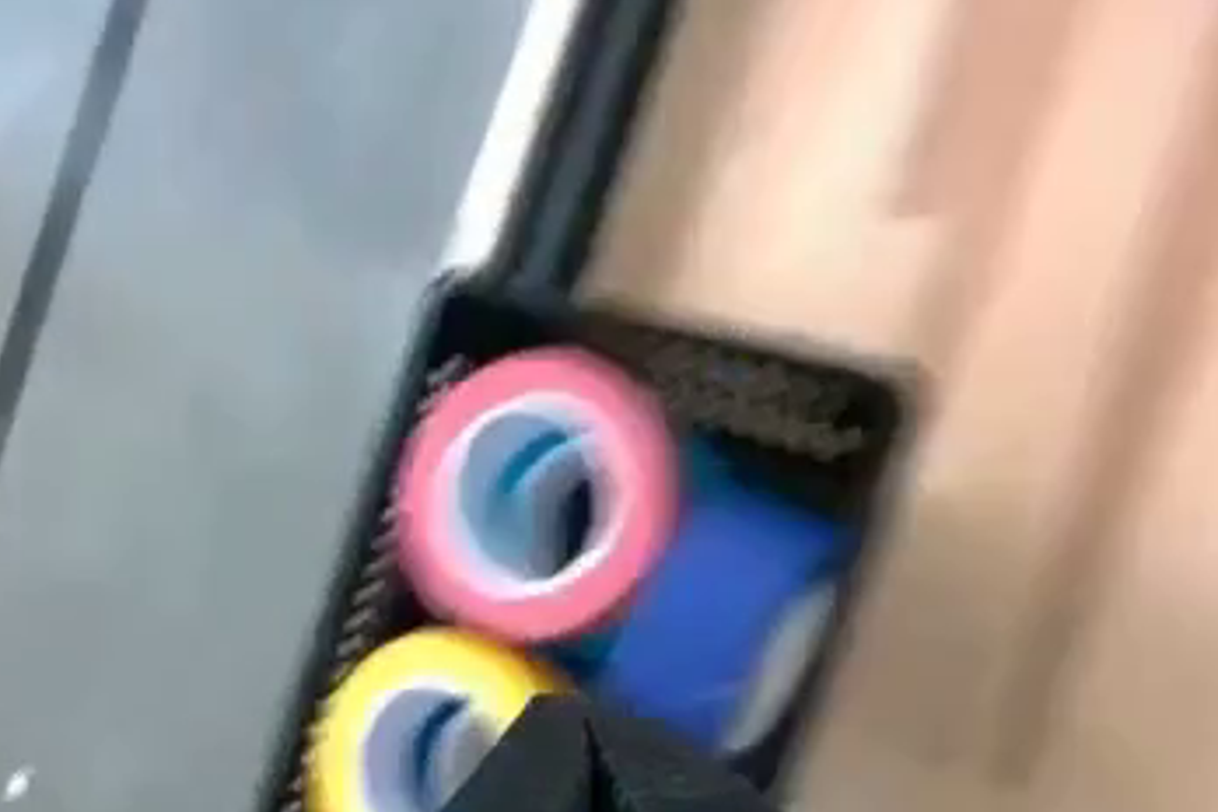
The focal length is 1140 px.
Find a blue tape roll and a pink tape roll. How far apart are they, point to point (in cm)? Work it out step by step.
Blue tape roll: pixel (722, 628), depth ~ 21.1 cm
Pink tape roll: pixel (544, 425), depth ~ 24.4 cm
Offset across the image ~ 5.2 cm
Depth offset = 24.4 - 21.1 = 3.3 cm
Total distance = sqrt(offset across the image**2 + depth offset**2) = sqrt(5.2**2 + 3.3**2) = 6.2 cm
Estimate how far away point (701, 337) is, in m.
0.23
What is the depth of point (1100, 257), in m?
0.24
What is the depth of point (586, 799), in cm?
8.6
